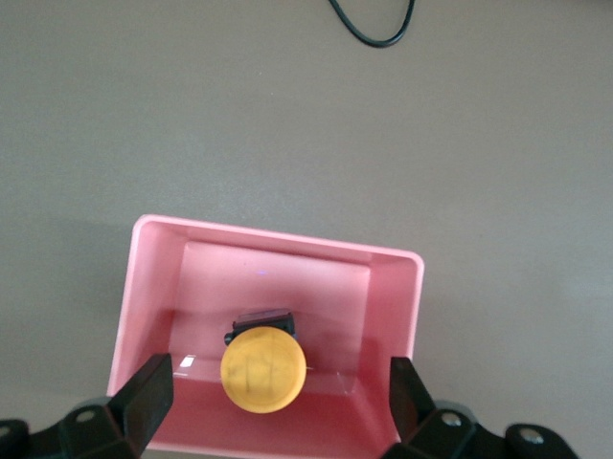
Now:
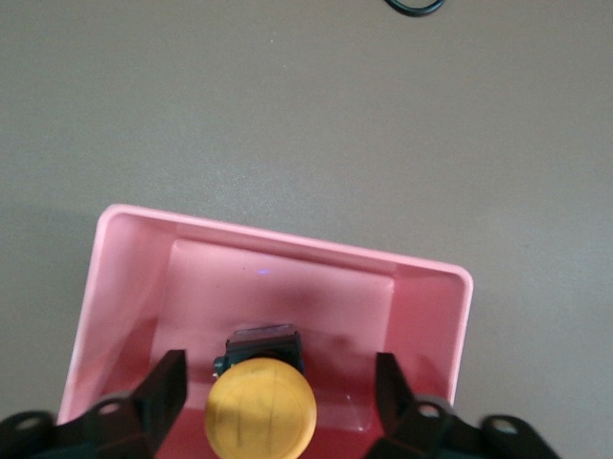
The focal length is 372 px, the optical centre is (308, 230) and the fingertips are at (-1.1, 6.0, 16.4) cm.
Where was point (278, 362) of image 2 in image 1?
[275, 329]
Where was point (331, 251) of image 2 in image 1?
[317, 245]
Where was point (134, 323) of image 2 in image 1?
[158, 313]
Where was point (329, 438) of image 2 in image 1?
[320, 400]
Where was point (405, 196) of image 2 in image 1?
[377, 198]
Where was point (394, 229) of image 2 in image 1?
[369, 225]
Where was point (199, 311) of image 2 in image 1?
[209, 300]
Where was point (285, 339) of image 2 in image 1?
[281, 318]
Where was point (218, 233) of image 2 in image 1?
[224, 234]
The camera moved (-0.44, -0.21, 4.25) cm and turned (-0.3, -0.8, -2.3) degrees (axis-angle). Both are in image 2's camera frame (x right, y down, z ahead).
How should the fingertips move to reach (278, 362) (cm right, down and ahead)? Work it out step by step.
In image 1: (275, 329)
Lens distortion: small
With the camera's turn undone = (275, 329) rotated by (0.3, 0.8, 2.3) degrees = (276, 326)
Disparity in y = 326 - 362 = -36 px
Pixels from centre = 326 - 230 = 96 px
Depth = (focal length * move down - pixels from centre * move ahead) / disparity = (372 * (-0.21) - 96 * 4.25) / (-36) = (-78.12 - 408) / (-36) = -486.12 / (-36) = 13.5 cm
Right of the camera = (x - centre x) * depth / focal length = (278 - 308) * 13.5 / 372 = -1.1 cm
Down from the camera = (y - centre y) * depth / focal length = (362 - 230) * 13.5 / 372 = 4.8 cm
From the fingertips = (right, down, depth) - fingertips = (-1.1, 4.8, 13.5) - (-1.1, 6.0, 16.4) = (0.0, -1.2, -2.9) cm
Between the fingers? maybe
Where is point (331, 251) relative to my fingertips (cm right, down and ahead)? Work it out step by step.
In image 1: (317, 245)
Lens distortion: small, but the shift is too small to rely on once the turn is undone
Depth: about 15.8 cm
Right of the camera = (x - centre x) * depth / focal length = (331 - 308) * 15.8 / 372 = 1.0 cm
Down from the camera = (y - centre y) * depth / focal length = (251 - 230) * 15.8 / 372 = 0.9 cm
From the fingertips = (right, down, depth) - fingertips = (1.0, 0.9, 15.8) - (-1.1, 6.0, 16.4) = (2.1, -5.1, -0.6) cm
Between the fingers? no
